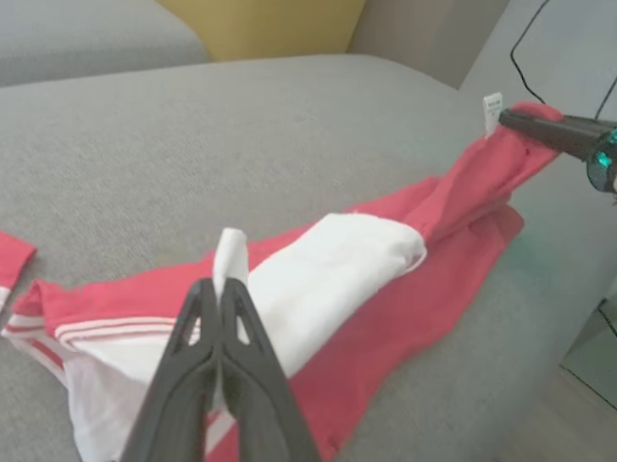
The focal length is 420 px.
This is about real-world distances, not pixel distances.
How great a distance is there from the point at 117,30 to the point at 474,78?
77.3 cm

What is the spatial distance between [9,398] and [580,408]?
99.6cm

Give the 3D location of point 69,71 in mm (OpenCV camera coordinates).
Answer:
(-327, -224, 514)

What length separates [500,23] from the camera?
0.94 metres

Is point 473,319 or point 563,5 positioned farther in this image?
point 563,5

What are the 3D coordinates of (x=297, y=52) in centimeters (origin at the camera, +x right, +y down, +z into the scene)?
(-2.0, -33.4, 78.0)

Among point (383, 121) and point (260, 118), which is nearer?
point (260, 118)

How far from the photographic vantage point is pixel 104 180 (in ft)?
0.94

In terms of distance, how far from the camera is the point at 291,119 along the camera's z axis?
451mm

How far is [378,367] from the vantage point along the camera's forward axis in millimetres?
267

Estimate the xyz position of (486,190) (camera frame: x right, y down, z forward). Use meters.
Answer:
(0.131, -0.031, 0.348)

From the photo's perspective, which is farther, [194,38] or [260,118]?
[194,38]

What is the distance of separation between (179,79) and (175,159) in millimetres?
171

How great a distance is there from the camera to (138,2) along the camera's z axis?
72.0 centimetres

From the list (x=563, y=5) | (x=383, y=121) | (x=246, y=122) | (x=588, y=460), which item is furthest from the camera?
(x=563, y=5)

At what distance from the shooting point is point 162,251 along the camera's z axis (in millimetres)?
259

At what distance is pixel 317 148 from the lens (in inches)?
16.63

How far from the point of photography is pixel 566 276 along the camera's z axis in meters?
0.46

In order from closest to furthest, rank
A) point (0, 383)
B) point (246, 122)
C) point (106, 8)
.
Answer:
point (0, 383) → point (246, 122) → point (106, 8)

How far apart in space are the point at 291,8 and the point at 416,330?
0.60 meters

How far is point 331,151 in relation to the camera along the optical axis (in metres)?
0.43

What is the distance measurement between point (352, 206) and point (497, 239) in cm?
13.6

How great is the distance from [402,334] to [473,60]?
85.5 centimetres
